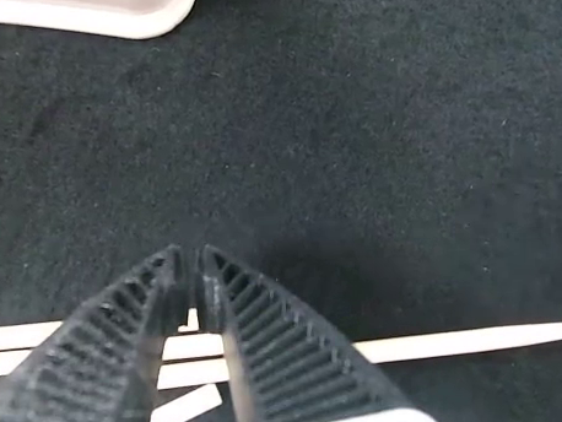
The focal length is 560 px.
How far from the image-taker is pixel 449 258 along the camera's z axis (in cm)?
16.4

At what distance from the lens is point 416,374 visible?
15.7cm

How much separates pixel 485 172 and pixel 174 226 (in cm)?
9.3

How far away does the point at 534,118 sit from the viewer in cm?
17.6

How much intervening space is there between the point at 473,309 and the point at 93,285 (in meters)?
0.105

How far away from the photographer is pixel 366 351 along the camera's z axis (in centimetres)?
15.5

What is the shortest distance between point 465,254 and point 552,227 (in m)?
0.027

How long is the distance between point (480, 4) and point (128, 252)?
13.5cm

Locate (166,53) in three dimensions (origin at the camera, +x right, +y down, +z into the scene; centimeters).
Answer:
(-3.5, -4.9, 16.8)

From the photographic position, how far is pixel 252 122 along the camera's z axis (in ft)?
0.546

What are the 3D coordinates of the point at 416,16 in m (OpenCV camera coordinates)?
(0.043, -0.062, 0.180)

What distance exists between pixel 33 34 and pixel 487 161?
0.143 metres

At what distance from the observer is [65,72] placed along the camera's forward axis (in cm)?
16.3

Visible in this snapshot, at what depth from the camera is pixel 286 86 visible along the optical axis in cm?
17.0

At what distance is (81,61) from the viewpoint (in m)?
0.165

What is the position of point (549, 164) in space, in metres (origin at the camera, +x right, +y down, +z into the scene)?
(0.079, -0.014, 0.174)

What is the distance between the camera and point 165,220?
0.158 meters

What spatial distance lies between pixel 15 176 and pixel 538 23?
0.168 meters
